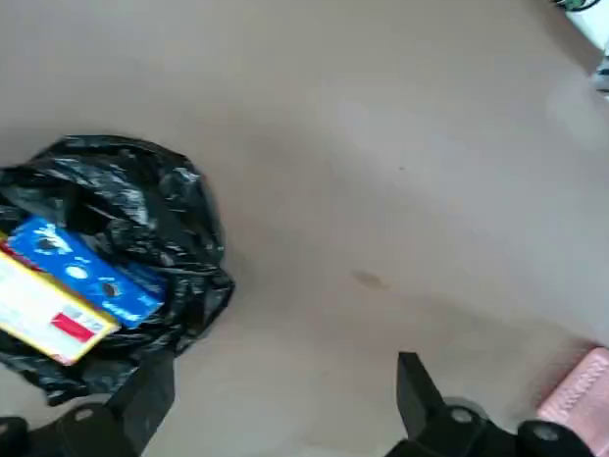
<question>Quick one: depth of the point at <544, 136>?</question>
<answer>24.1 in</answer>
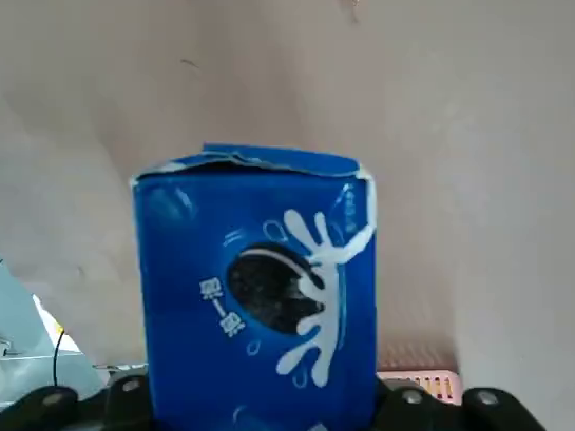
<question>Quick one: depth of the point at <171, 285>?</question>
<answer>3.3 in</answer>
